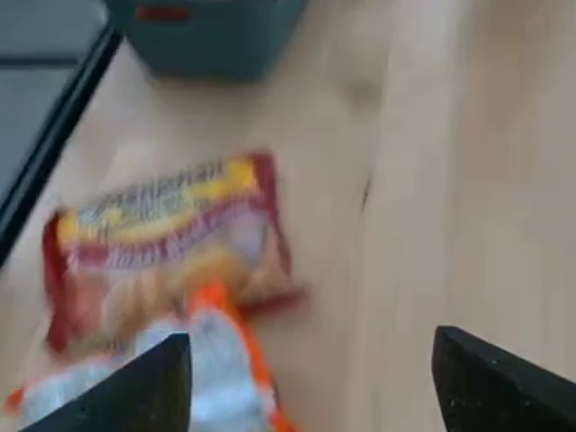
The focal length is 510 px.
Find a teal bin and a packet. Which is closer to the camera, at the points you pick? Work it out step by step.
Teal bin: at (211, 36), depth ≈ 35.9 cm
Packet: at (176, 233), depth ≈ 28.8 cm
Depths: 28.8 < 35.9
Closer to the camera: packet
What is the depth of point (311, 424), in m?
0.254
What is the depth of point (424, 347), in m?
0.265
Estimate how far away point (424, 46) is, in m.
0.377
